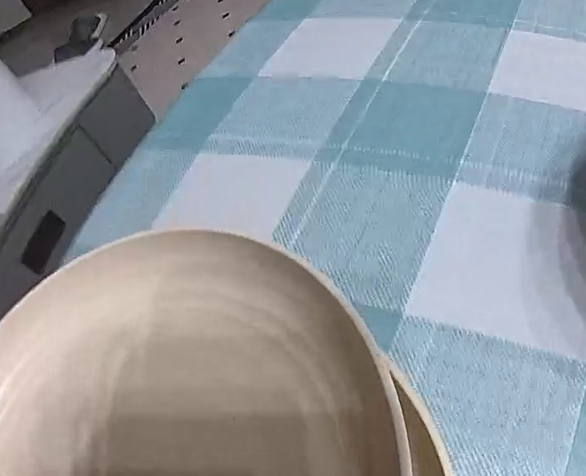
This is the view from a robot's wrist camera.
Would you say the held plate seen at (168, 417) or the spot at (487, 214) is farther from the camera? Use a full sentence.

Given the held plate seen at (168, 417) and the spot at (487, 214), the farther one from the lens is the spot at (487, 214).

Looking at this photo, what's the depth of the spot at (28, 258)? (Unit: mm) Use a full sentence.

In camera coordinates, the spot at (28, 258) has a depth of 567 millimeters.

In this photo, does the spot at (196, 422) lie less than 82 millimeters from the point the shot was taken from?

no

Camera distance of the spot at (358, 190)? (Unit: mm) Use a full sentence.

In this image, the depth of the spot at (358, 190) is roughly 241 millimeters.

